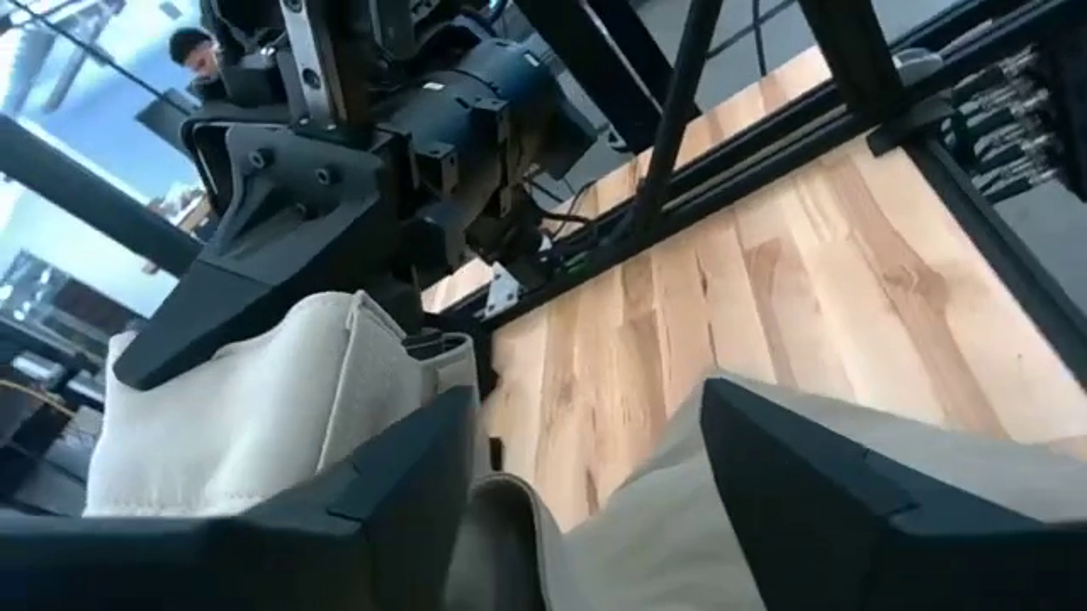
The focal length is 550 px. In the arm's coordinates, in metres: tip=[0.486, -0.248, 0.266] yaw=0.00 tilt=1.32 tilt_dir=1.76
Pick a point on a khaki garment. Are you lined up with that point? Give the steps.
Khaki garment: at (291, 391)
Where the gripper would land, going straight down: below the image
Offset right in the image ≈ -0.055 m
Offset up in the image ≈ 0.008 m
Image right, in the arm's axes = (cos(yaw), sin(yaw)) = (cos(0.00), sin(0.00)) = (1.000, 0.000)
Image up, in the arm's axes = (-sin(yaw), cos(yaw)) = (0.000, 1.000)
Move = offset right × image right + offset up × image up = -0.055 × (1.000, 0.000) + 0.008 × (0.000, 1.000) = (-0.055, 0.008) m
Goal = tip + move = (0.486, -0.248) + (-0.055, 0.008) = (0.431, -0.240) m
Distance to move = √((-0.055)² + 0.008²) = 0.056 m
Lined up (within 0.02 m)? 0.056 ≥ 0.02, so no
